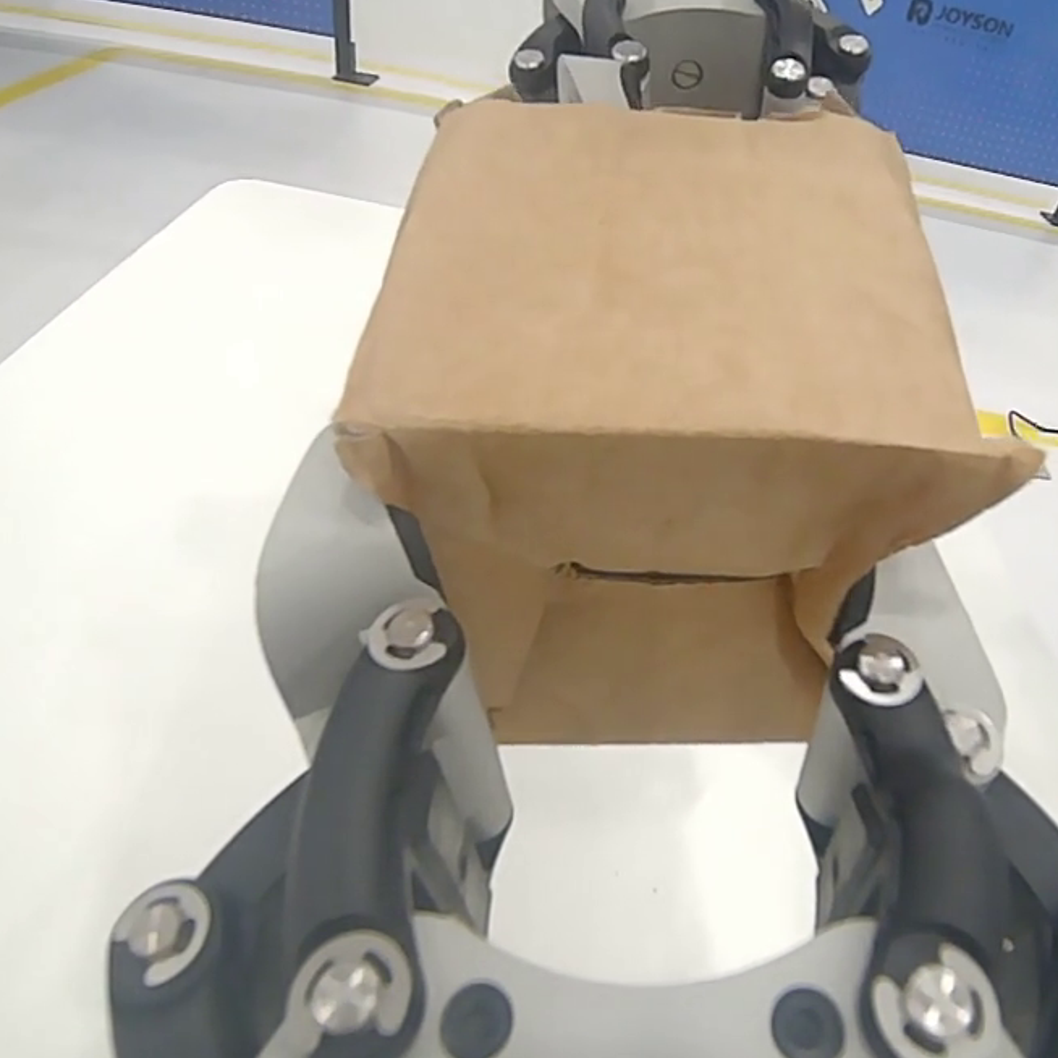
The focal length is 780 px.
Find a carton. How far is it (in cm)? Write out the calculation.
Pixel: (652, 324)
Endpoints: (334, 423), (977, 423)
Apparent size = 977 - 334 = 643 px
Physical size ≈ 7.7 cm
Distance from the camera = focal length × physical size / apparent size = 780 × 7.7 / 643 = 9.3 cm
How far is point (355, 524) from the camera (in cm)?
9.7
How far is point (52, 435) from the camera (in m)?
0.39
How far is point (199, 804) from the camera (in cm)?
26.9
